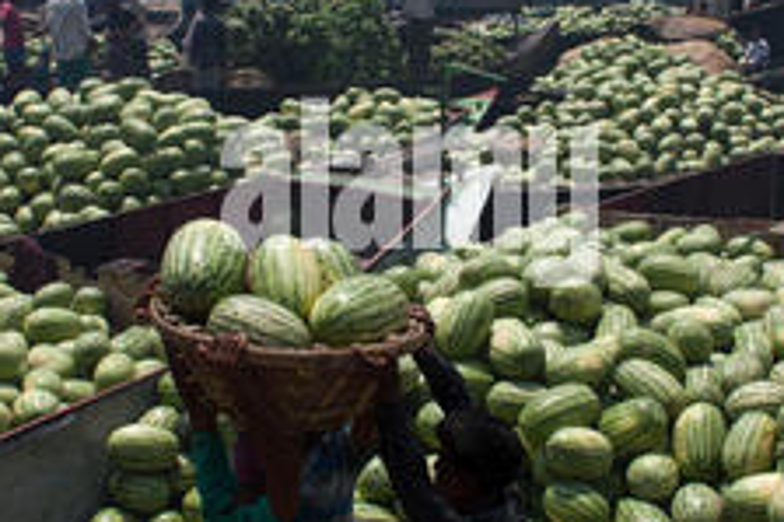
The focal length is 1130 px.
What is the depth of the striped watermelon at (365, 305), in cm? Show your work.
Endpoints: (309, 315), (409, 315)
Real size ≈ 30.3 cm
Size in pixels = 409 - 309 = 100 px
Distance = focal length × real size / size in pixels = 1130 × 30.3 / 100 = 342.4 cm
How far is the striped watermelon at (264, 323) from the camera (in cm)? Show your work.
Endpoints: (210, 310), (310, 337)
Real size ≈ 30.1 cm
Size in pixels = √((310 - 210)² + (337 - 310)²) = 104 px
Distance = focal length × real size / size in pixels = 1130 × 30.1 / 104 = 327.0 cm
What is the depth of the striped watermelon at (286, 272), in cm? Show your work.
Endpoints: (251, 252), (325, 289)
Real size ≈ 26.7 cm
Size in pixels = √((325 - 251)² + (289 - 252)²) = 83 px
Distance = focal length × real size / size in pixels = 1130 × 26.7 / 83 = 363.5 cm
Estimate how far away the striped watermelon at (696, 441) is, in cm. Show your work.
Endpoints: (699, 401), (699, 481)
Real size ≈ 34.2 cm
Size in pixels = 481 - 401 = 80 px
Distance = focal length × real size / size in pixels = 1130 × 34.2 / 80 = 483.1 cm
